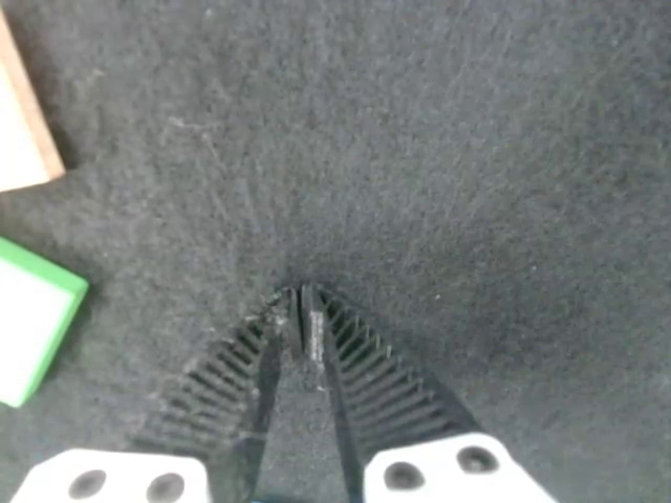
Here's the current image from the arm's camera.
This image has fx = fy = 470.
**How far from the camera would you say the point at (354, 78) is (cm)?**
10.8 centimeters.

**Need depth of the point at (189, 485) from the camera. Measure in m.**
0.072 meters.

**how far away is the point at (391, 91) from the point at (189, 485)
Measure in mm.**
88 millimeters.

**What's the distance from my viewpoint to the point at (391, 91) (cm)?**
10.9 centimeters.

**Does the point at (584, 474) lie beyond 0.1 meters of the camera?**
Yes.

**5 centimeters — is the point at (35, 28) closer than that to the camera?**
No.

